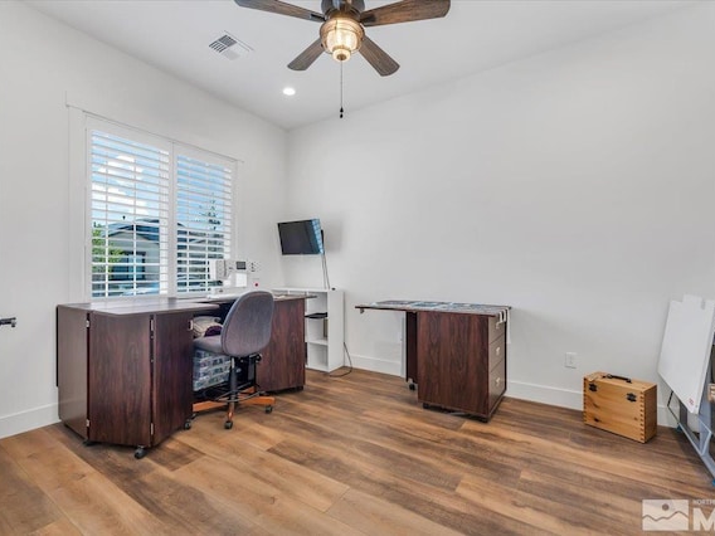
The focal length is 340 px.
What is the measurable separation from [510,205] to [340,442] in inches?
96.1

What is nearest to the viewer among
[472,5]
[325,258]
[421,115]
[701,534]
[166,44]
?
[701,534]

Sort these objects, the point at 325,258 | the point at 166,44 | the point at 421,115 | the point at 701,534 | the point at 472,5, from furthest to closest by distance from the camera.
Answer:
the point at 325,258 > the point at 421,115 > the point at 166,44 > the point at 472,5 > the point at 701,534

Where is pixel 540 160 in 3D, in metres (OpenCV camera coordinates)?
(1.61, -0.94, 2.93)

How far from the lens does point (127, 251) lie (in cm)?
310

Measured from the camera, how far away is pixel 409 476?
193 centimetres

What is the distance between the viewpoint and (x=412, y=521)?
1.58 metres

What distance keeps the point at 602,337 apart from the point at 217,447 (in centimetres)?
298

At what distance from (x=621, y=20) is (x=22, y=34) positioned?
174 inches

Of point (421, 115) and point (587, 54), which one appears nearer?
point (587, 54)

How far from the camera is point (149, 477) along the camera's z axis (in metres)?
1.97

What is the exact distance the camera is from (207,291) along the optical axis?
3810 mm

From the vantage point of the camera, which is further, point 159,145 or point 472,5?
point 159,145

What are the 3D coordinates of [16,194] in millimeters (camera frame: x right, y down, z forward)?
(-2398, -520, 2503)

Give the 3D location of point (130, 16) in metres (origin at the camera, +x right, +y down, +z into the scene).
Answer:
(-1.72, -1.90, 2.65)

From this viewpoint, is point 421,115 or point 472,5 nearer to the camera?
point 472,5

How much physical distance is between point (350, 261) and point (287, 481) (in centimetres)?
257

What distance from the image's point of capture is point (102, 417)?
2.31 m

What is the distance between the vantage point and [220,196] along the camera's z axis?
3.93m

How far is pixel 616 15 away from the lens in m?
2.47

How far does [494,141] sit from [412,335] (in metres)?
2.01

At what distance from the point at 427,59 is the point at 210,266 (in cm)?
272

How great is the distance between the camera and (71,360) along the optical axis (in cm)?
252
